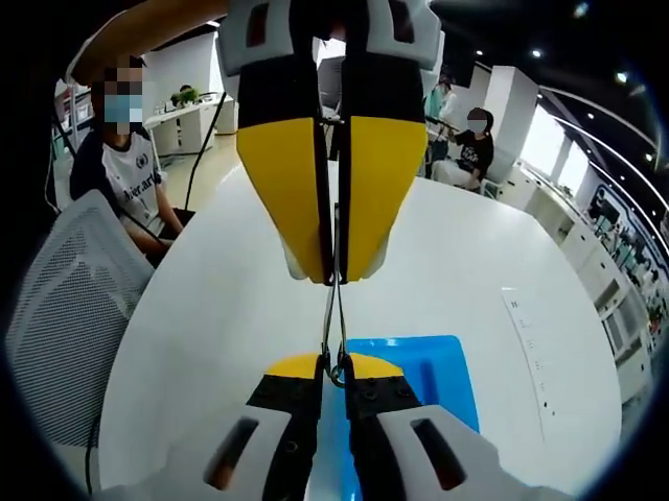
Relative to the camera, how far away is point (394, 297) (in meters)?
0.28

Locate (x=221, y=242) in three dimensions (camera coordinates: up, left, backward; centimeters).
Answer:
(1.9, 17.8, -30.7)

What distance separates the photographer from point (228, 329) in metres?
0.21

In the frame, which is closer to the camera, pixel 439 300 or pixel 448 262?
pixel 439 300

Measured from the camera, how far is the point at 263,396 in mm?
65

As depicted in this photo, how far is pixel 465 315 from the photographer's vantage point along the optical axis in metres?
0.27

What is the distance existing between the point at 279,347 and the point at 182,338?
11.5 cm

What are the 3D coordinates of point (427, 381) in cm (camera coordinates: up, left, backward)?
(-13.8, -9.8, -19.9)

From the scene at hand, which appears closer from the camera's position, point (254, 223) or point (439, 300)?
point (439, 300)

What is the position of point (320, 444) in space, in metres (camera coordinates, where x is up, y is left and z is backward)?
(-0.170, 0.015, -0.145)

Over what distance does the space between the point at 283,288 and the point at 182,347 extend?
146mm

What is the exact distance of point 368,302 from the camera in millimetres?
273

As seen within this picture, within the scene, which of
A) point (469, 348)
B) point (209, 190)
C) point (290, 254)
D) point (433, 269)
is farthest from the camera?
point (209, 190)

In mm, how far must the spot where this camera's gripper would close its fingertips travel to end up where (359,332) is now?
119

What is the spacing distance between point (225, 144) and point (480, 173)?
3430mm

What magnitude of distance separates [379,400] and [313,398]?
24mm

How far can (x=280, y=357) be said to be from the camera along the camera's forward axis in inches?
8.03

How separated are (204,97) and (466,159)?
415.2cm

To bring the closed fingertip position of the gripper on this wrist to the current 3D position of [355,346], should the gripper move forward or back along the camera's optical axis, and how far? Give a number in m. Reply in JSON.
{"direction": "forward", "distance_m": 0.050}

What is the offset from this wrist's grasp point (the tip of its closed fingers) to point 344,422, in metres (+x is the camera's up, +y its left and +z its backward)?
(-0.095, -0.003, -0.039)

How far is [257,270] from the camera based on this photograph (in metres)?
0.28

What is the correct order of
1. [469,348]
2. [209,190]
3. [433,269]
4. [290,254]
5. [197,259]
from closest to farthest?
[290,254]
[469,348]
[197,259]
[433,269]
[209,190]

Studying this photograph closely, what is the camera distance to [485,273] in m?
0.35

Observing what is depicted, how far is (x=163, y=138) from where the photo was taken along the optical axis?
7.646 ft

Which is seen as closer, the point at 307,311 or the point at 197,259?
the point at 307,311

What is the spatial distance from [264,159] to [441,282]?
32.9 cm

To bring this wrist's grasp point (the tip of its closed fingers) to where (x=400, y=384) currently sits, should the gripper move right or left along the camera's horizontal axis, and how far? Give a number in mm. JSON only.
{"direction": "right", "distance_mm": 21}
